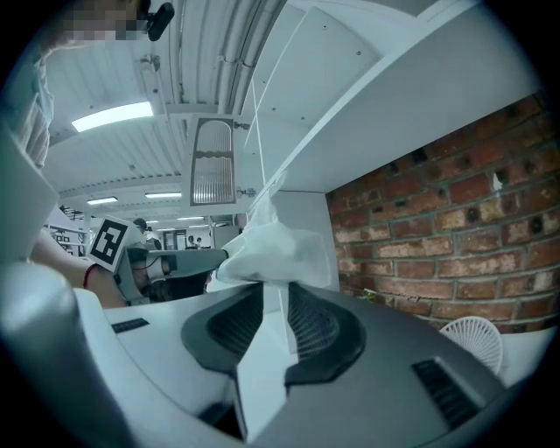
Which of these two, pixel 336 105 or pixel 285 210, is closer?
pixel 336 105

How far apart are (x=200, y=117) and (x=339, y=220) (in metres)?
0.94

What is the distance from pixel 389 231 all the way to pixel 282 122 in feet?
1.77

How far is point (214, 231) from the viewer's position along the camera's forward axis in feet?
7.74

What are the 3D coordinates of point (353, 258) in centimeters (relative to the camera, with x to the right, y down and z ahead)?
(28.2, 14.5, 45.6)

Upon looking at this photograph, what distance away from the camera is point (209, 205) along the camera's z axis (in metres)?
0.56

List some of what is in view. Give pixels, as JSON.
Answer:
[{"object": "pack", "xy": [276, 251]}]

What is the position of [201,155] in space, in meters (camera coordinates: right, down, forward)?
(-0.393, -0.332, 0.575)

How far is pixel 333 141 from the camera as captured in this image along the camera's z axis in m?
0.18

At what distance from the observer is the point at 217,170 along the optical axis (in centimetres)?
59.5

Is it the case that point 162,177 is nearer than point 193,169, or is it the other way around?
point 193,169

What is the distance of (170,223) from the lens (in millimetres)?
3900

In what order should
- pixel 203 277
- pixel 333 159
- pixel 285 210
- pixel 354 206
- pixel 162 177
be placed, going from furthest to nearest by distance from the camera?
pixel 162 177
pixel 354 206
pixel 285 210
pixel 333 159
pixel 203 277

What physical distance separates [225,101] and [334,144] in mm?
1494

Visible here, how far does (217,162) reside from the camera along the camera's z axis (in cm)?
60.1

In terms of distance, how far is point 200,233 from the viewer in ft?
13.33

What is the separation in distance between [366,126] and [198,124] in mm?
843

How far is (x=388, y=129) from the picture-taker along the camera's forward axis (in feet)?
0.49
